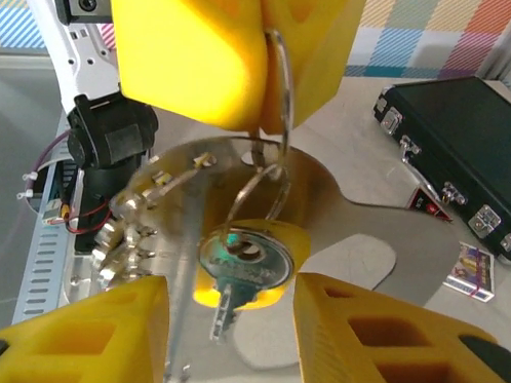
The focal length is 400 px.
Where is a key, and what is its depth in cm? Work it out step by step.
Location: (262, 267)
Endpoints: (203, 244), (254, 299)
Size in pixels = sqrt((254 - 203)^2 + (299 - 244)^2) = 75 px
Real size ≈ 1.9 cm
Distance = focal length * real size / size in pixels = 400 * 1.9 / 75 = 10.1 cm
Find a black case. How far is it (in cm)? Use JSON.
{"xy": [482, 156], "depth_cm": 54.1}
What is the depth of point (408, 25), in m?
0.775
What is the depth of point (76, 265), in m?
0.436
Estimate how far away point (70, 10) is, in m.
0.136
